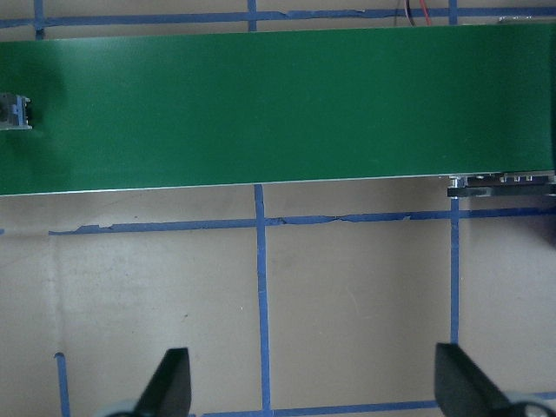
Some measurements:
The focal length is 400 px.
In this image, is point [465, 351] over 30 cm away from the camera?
yes
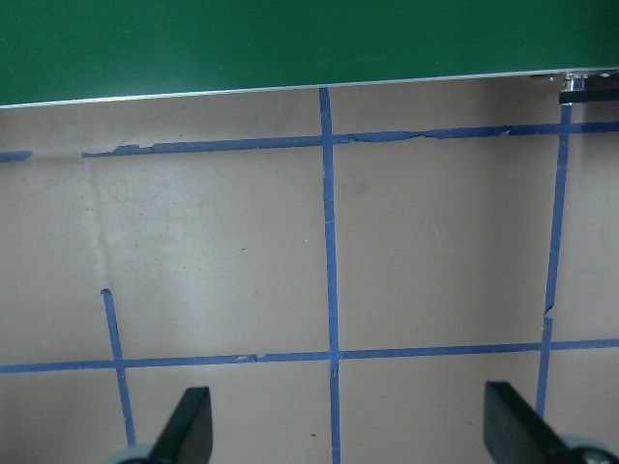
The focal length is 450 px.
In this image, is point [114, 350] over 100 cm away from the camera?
no
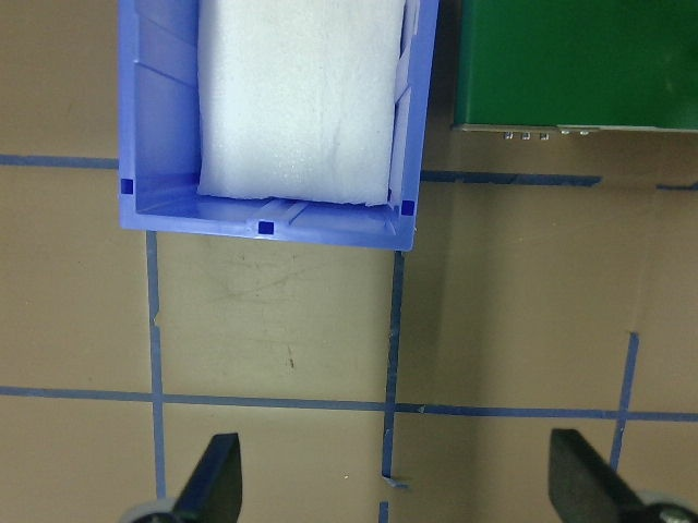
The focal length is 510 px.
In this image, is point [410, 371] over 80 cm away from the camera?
no
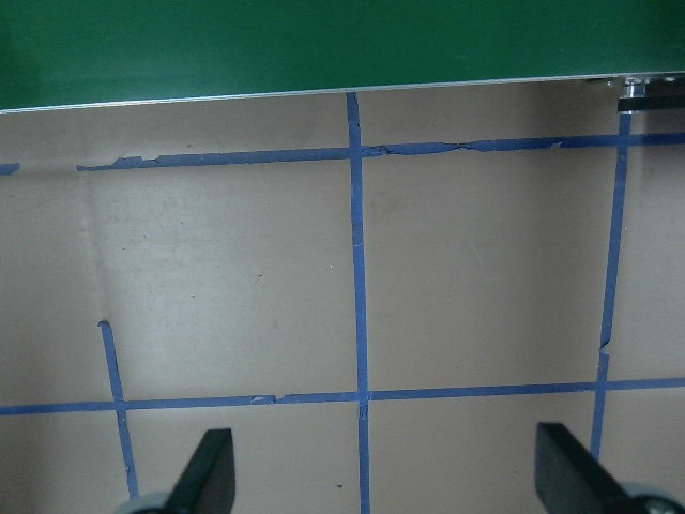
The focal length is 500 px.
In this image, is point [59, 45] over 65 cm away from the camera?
no
